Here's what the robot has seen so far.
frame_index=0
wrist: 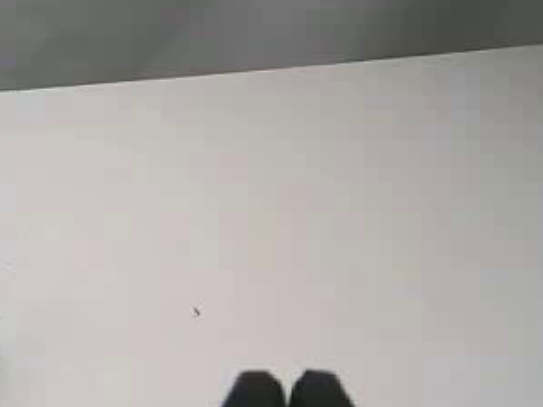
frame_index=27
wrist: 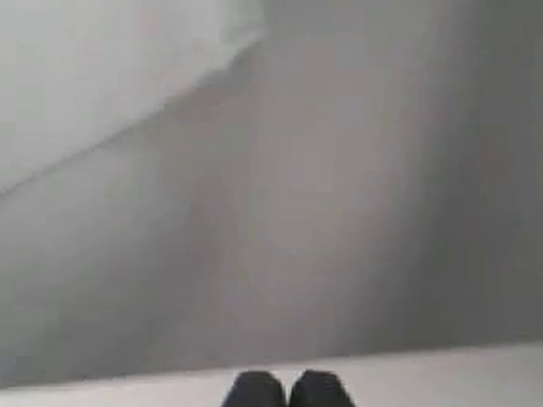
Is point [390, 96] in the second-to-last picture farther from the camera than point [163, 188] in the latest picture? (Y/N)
N.
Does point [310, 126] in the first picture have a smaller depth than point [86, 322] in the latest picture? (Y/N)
Y.
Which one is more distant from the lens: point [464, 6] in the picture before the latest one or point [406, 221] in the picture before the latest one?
Point [464, 6] in the picture before the latest one.
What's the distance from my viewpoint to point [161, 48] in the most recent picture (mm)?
About 841 mm.
